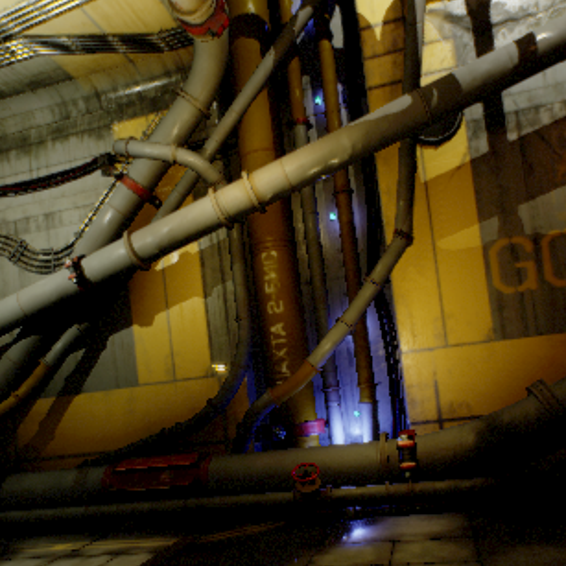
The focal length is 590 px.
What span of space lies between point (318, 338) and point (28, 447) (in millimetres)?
5467

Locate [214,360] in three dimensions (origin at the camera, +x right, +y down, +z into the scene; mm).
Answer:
(-1102, 1290, 9404)

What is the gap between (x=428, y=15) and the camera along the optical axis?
945 centimetres

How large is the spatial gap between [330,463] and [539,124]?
560 cm

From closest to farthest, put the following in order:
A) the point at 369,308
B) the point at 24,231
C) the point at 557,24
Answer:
the point at 557,24
the point at 369,308
the point at 24,231

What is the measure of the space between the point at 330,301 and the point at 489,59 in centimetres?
393

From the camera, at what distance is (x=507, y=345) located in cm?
840

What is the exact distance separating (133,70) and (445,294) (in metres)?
6.23

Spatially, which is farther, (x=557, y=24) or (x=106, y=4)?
(x=106, y=4)

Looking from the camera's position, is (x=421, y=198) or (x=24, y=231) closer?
(x=421, y=198)

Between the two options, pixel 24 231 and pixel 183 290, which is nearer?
pixel 183 290

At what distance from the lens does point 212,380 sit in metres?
9.36

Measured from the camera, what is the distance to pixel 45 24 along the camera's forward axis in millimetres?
8914

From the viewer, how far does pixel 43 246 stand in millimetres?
10480

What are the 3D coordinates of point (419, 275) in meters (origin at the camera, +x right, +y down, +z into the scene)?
(2.01, -0.05, 8.86)

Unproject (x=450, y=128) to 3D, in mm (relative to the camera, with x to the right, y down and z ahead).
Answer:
(2434, -2177, 9041)

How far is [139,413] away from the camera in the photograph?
31.4 feet

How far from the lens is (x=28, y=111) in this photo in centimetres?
1082

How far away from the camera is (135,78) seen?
1033 centimetres

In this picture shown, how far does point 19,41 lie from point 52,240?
3.09 metres

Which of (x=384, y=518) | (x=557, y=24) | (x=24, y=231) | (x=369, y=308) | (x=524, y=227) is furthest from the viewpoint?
(x=24, y=231)

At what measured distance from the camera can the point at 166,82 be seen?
10.3m

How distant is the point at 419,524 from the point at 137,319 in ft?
18.9
